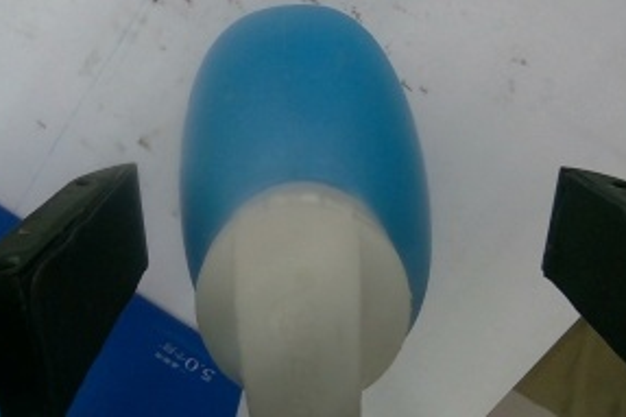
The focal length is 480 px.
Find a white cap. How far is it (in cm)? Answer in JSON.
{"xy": [304, 298], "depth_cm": 6.3}
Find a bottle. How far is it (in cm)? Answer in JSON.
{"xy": [308, 225], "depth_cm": 6.8}
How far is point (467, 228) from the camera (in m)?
0.263
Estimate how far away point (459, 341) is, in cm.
27.6
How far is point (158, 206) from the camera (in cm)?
26.6
